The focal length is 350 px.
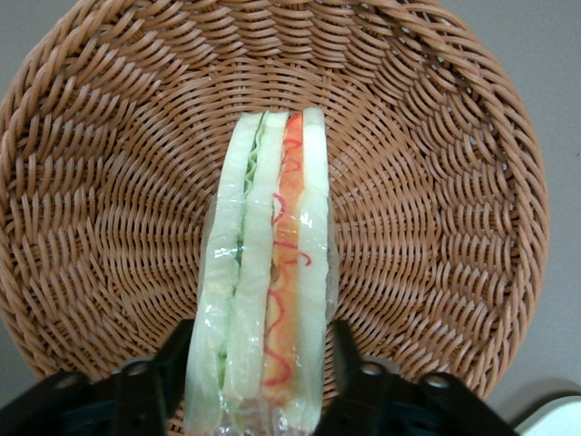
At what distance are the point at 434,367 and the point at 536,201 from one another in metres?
0.11

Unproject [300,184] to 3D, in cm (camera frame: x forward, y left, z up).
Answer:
(15.1, -0.3, 1.6)

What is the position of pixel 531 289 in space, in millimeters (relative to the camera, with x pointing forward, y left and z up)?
(180, -123, -34)

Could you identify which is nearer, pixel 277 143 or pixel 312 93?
pixel 277 143

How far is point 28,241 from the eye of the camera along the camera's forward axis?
0.20 metres

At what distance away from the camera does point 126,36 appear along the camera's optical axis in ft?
0.56

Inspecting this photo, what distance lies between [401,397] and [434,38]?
147mm

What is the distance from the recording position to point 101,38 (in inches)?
6.59

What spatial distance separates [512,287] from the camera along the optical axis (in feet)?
0.59

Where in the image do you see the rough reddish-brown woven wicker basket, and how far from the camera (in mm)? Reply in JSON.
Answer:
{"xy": [437, 181], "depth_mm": 214}

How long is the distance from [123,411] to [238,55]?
18.4cm

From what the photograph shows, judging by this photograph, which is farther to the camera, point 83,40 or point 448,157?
point 448,157

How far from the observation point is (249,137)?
16.6 cm

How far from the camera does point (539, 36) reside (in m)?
0.21

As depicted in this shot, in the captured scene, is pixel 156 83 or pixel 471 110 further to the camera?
pixel 156 83

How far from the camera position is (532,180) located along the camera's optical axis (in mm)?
168

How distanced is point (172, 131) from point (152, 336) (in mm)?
137

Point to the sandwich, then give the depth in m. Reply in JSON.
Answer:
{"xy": [268, 282], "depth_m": 0.132}

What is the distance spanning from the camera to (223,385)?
117 mm
